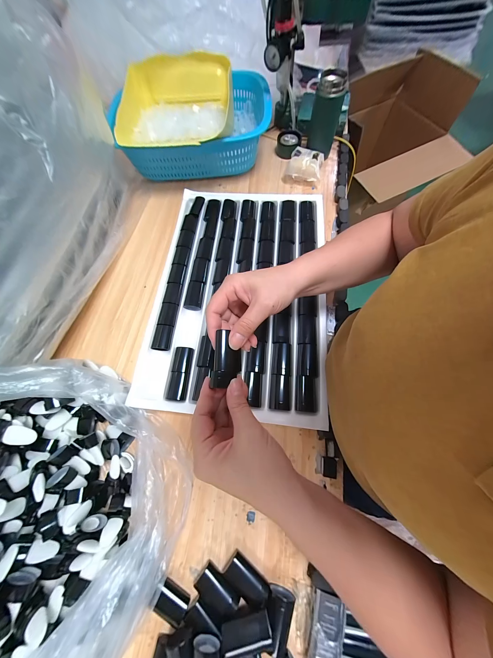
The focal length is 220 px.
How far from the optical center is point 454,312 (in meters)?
0.156

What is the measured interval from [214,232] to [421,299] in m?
0.441

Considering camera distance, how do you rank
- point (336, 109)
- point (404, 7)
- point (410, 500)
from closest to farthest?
point (410, 500)
point (336, 109)
point (404, 7)

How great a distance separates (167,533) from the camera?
29.5 cm

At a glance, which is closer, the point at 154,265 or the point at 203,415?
the point at 203,415

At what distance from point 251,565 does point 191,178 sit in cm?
79.1

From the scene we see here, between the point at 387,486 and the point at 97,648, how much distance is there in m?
0.370

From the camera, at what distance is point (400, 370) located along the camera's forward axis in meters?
0.175

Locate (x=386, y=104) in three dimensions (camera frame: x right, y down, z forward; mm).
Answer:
(717, -1149, 1123)

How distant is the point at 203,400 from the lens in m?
0.226

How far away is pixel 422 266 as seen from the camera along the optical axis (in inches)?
7.42

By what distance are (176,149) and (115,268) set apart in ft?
0.978

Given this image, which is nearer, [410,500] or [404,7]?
[410,500]

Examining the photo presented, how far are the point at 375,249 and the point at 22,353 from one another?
1.823 feet

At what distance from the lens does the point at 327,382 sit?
0.354m

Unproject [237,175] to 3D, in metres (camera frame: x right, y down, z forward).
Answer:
(-0.024, -0.405, 0.579)

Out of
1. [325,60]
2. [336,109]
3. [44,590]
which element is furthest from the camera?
[325,60]

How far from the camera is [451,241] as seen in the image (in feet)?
0.581

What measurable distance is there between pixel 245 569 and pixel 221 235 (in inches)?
22.64

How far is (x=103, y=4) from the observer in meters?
0.573

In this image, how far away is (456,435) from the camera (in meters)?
0.140

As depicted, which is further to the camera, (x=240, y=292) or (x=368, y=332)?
(x=240, y=292)

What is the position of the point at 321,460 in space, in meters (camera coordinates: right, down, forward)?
(0.120, 0.210, 0.351)
